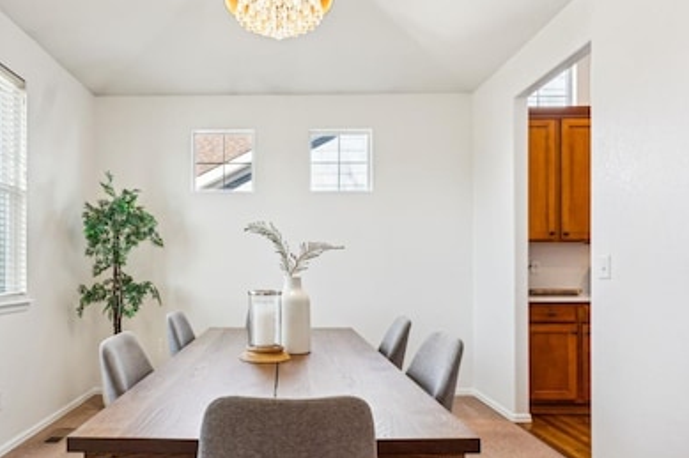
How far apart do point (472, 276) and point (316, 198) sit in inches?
60.6

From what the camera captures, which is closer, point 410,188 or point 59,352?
point 59,352

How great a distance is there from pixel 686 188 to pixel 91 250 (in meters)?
3.75

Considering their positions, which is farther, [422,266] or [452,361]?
[422,266]

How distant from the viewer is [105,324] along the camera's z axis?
14.4ft

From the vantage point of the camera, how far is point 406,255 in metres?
4.75

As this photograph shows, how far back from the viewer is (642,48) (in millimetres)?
2776

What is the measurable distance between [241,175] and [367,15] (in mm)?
1682

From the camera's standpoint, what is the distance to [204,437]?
106 cm

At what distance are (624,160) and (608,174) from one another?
137 mm

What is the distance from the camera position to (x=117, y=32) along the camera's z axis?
3.65m

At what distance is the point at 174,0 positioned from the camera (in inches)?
137

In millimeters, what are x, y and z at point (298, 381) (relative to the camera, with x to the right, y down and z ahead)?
(-161, 521, 1747)

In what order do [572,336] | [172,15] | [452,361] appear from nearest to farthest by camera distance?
[452,361] → [172,15] → [572,336]

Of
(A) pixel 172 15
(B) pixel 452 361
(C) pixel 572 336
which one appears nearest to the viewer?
(B) pixel 452 361

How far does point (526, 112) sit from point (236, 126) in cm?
234

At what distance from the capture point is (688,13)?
2492 mm

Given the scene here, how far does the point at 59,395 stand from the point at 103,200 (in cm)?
160

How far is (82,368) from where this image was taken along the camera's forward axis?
404 cm

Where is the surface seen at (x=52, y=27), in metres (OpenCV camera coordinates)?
(-1.94, -1.33, 3.39)

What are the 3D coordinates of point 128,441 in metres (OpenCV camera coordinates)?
(-0.51, 0.50, 1.16)

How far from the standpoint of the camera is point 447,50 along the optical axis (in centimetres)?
417

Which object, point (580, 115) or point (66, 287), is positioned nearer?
point (66, 287)
